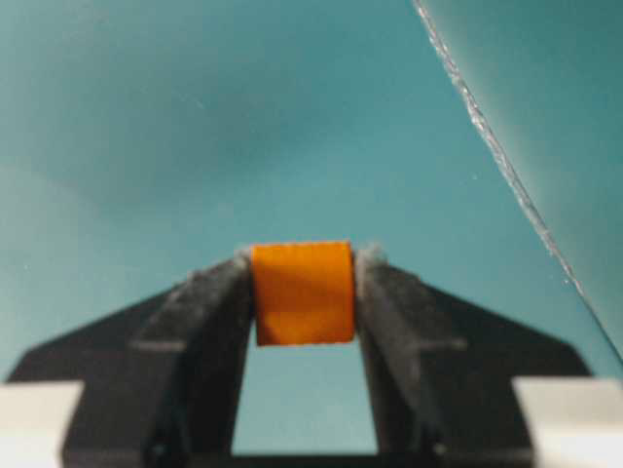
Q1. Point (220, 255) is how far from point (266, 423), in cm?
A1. 8.2 centimeters

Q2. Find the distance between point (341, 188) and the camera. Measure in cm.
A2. 31.3 centimeters

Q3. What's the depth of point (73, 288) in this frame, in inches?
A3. 11.8 inches

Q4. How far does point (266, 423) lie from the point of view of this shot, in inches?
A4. 11.8 inches

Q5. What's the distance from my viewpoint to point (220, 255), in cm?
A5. 30.6 centimeters

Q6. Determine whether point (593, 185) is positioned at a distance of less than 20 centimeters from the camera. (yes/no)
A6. No

